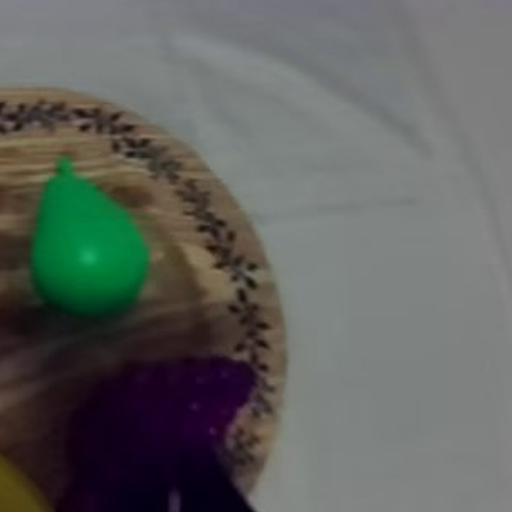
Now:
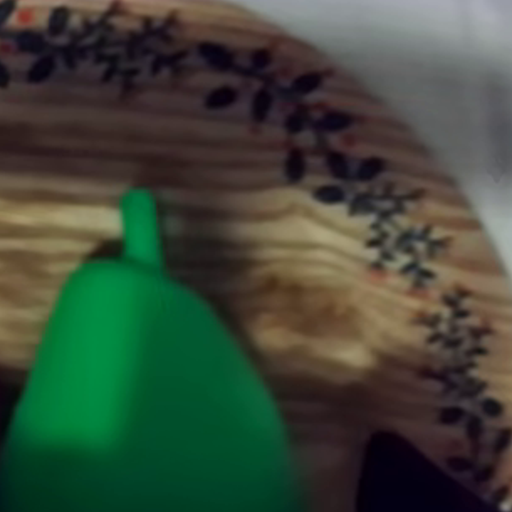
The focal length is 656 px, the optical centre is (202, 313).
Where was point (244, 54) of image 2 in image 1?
[90, 111]
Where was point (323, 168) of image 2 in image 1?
[126, 145]
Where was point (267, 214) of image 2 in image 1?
[109, 165]
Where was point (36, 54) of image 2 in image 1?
[15, 121]
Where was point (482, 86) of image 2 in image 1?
[188, 107]
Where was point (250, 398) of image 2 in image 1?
[113, 204]
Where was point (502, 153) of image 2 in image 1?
[202, 130]
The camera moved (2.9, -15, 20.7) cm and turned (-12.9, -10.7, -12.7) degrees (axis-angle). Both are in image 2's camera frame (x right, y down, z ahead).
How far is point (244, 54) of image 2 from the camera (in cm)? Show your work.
Match in image 1: (90, 111)
Lens distortion: too large to triangulate
Depth by eye ≈ 13.6 cm
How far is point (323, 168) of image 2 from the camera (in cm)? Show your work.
Match in image 1: (126, 145)
Lens distortion: too large to triangulate
Depth by eye ≈ 14.2 cm
